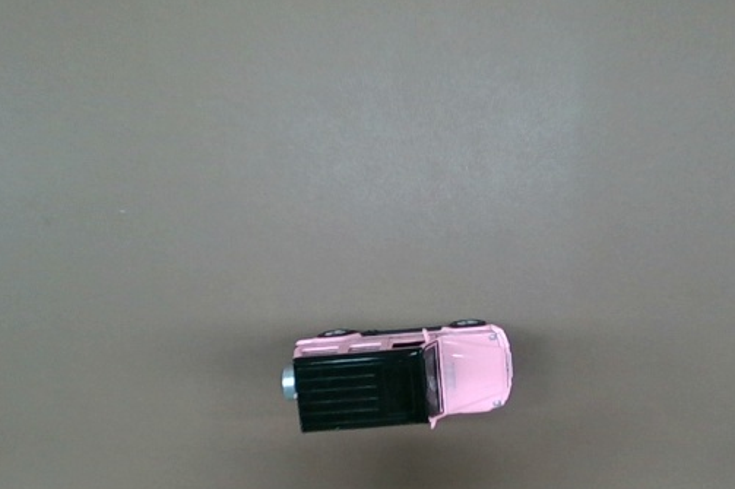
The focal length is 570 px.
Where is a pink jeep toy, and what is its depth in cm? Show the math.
Position in the image: (408, 375)
Edge pixels: (282, 385), (511, 369)
Size in pixels = sqrt((511 - 282)**2 + (385 - 369)**2) = 230 px
True size ~ 13.1 cm
Depth = focal length * true size / size in pixels = 570 * 13.1 / 230 = 32.5 cm
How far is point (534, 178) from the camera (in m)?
0.33
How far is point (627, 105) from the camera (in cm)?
32.6
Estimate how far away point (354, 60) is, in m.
0.32
